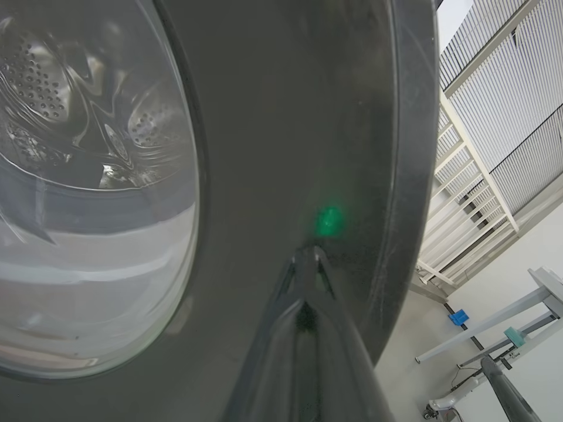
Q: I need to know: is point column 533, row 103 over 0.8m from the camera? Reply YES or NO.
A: YES.
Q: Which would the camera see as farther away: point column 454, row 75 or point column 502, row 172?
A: Point column 502, row 172.
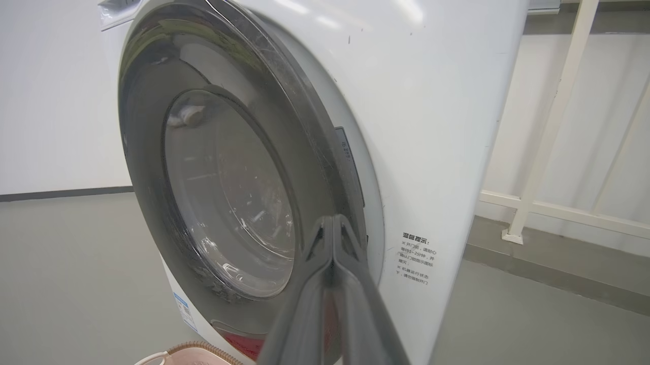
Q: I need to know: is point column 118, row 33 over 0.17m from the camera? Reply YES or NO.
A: YES.
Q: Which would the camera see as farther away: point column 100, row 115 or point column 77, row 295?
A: Point column 100, row 115.
